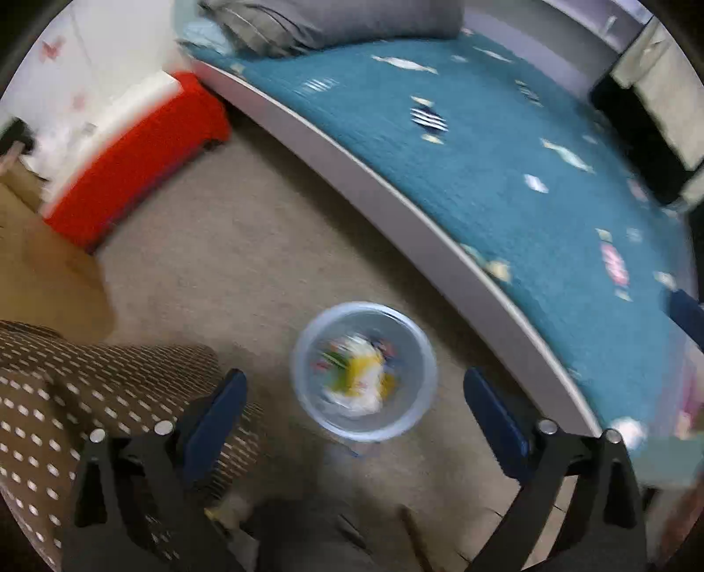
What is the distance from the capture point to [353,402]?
63.3 cm

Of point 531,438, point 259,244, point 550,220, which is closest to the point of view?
point 531,438

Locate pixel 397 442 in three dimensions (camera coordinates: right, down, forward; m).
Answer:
(0.116, 0.406, 0.652)

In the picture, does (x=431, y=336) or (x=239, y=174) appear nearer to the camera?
(x=431, y=336)

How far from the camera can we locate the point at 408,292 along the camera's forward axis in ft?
2.538

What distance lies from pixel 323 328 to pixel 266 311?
31.4cm

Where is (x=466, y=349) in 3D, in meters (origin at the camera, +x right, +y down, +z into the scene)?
(0.326, 0.163, 0.733)

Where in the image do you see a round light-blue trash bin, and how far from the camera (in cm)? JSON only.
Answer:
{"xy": [304, 387], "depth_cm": 44.3}

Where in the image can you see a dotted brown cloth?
(88,396)

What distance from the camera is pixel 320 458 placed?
62.8 cm

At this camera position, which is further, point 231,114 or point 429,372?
point 231,114

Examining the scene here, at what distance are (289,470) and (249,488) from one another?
145 millimetres

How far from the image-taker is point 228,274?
0.761 m

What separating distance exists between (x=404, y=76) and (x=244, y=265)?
69.4cm

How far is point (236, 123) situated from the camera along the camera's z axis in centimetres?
96.0

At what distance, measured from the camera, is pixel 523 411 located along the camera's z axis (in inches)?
2.91

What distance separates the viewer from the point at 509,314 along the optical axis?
362 mm

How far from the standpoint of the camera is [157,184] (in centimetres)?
83.2

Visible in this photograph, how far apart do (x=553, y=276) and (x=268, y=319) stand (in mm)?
686
